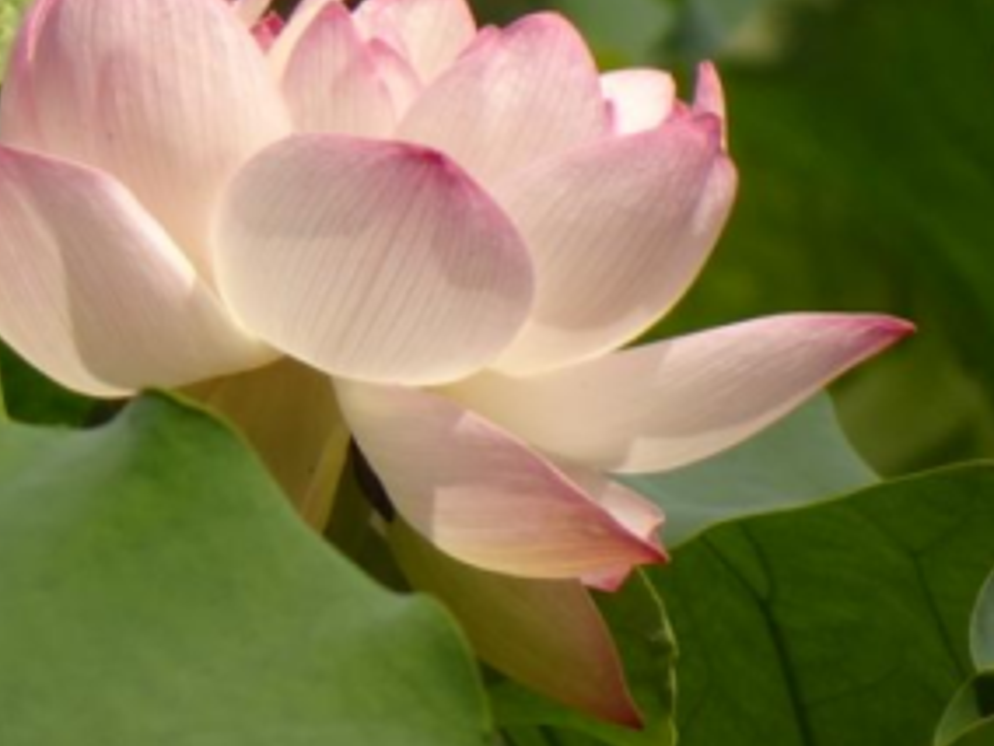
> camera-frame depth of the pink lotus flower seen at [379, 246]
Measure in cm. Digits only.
91.4
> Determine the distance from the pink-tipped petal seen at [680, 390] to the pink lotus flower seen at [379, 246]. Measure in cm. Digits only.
7.3
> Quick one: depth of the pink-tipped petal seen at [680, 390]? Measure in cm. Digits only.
93.9
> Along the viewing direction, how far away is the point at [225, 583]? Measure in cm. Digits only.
90.1
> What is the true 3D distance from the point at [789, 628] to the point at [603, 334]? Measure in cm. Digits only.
13.0
